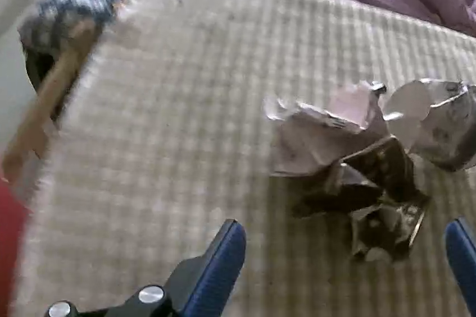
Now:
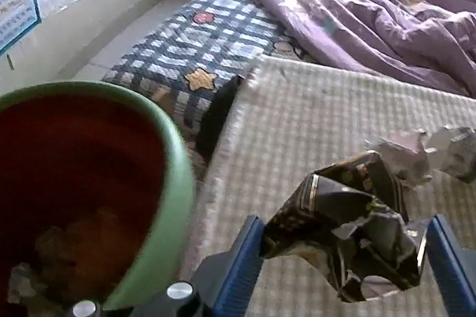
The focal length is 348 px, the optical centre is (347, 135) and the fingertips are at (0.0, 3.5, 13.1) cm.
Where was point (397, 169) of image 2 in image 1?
[325, 154]
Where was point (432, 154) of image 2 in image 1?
[395, 122]
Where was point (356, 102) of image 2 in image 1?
[279, 31]
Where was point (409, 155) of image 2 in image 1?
[350, 132]
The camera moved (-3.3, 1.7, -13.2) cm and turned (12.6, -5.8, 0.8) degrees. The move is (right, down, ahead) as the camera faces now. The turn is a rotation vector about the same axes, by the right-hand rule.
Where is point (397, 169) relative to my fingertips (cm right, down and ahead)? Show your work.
Match in image 1: (325, 154)
Lens distortion: small
With the camera's turn undone = (325, 154) rotated by (-12.6, 5.8, -0.8) degrees = (361, 233)
Shift in y = 233 - 169 = 64 px
Pixels from centre = 233 - 135 = 98 px
Depth = (focal length × move down - pixels from centre × move ahead) / shift = (348 × 1.7 - 98 × (-13.2)) / 64 = (591.6 - (-1293.6)) / 64 = 1885.2 / 64 = 29.5 cm
Right of the camera = (x - centre x) × depth / focal length = (397 - 347) × 29.5 / 348 = 4.2 cm
Down from the camera = (y - centre y) × depth / focal length = (169 - 135) × 29.5 / 348 = 2.9 cm
Offset = (right, down, depth) - fingertips = (4.2, 2.9, 29.5) - (0.0, 3.5, 13.1) = (4.2, -0.6, 16.4) cm
Would closing now pinch that exact spot? no
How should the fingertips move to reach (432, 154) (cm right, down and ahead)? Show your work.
Match in image 1: (395, 122)
Lens distortion: small
With the camera's turn undone = (395, 122) rotated by (-12.6, 5.8, -0.8) degrees = (433, 199)
Shift in y = 199 - 154 = 45 px
Pixels from centre = 199 - 135 = 64 px
Depth = (focal length × move down - pixels from centre × move ahead) / shift = (348 × 1.7 - 64 × (-13.2)) / 45 = (591.6 - (-844.8)) / 45 = 1436.4 / 45 = 31.9 cm
Right of the camera ≈ 8.0 cm
Down from the camera ≈ 1.7 cm
Offset = (right, down, depth) - fingertips = (8.0, 1.7, 31.9) - (0.0, 3.5, 13.1) = (8.0, -1.8, 18.8) cm
Would closing now pinch that exact spot? no
